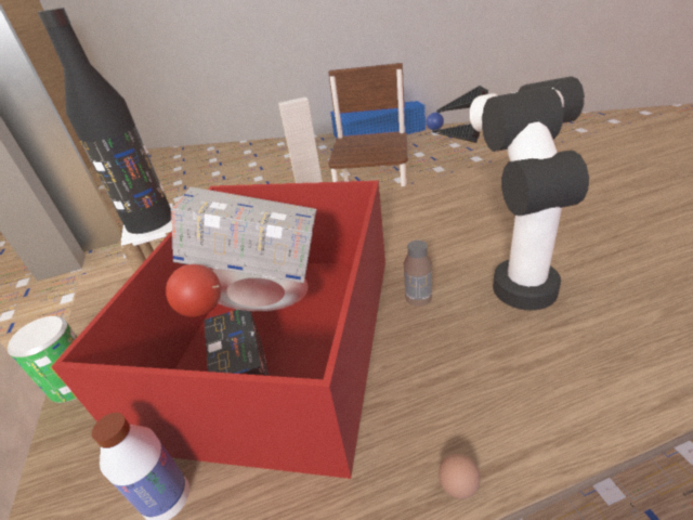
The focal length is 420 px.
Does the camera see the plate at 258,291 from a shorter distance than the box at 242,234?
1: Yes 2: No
2: No
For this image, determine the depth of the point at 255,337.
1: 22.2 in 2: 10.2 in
1: 22.2 in
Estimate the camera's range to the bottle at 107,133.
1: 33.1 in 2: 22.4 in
2: 22.4 in
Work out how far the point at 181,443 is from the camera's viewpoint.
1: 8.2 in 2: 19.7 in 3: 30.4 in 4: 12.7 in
2: 19.7 in
